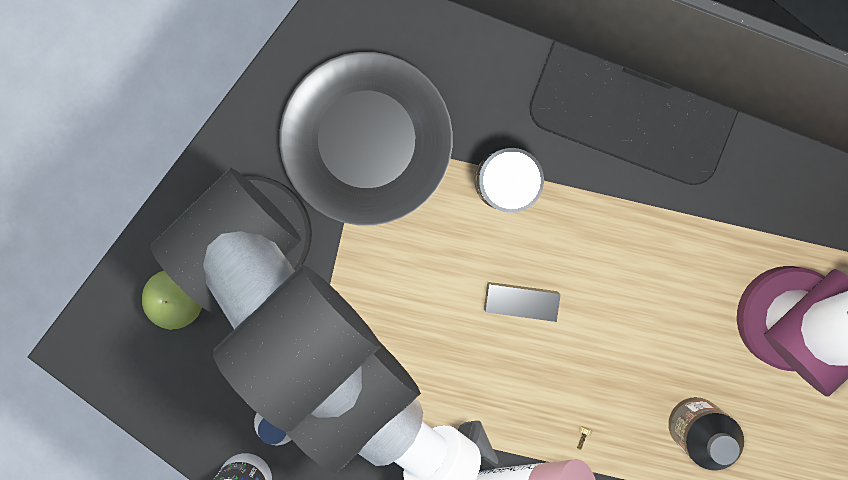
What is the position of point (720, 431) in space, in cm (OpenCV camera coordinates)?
(30.7, 19.8, 119.9)

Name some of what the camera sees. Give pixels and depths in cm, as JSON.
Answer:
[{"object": "plate", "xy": [365, 138], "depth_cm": 129.0}, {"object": "block", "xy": [522, 301], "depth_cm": 126.8}]

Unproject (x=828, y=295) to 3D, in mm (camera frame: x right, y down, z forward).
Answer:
(398, 55, 1138)

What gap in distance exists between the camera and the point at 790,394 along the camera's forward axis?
51.52 inches

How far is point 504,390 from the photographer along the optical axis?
4.293 ft

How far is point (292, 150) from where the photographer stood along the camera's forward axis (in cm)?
128.0

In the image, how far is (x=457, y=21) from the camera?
1288 mm

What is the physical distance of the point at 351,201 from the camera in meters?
1.29

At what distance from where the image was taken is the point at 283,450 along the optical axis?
1.31 metres

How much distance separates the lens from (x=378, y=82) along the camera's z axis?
50.50 inches

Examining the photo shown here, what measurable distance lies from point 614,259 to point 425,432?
0.33 metres

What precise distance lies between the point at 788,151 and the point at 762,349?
22.4cm

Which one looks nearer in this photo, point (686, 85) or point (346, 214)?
point (686, 85)

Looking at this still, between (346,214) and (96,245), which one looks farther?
(96,245)

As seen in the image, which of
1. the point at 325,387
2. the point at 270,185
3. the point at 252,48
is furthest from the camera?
the point at 252,48

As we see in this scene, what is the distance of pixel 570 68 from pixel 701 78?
0.23 metres

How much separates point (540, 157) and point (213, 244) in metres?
0.41

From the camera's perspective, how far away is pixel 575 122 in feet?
4.21
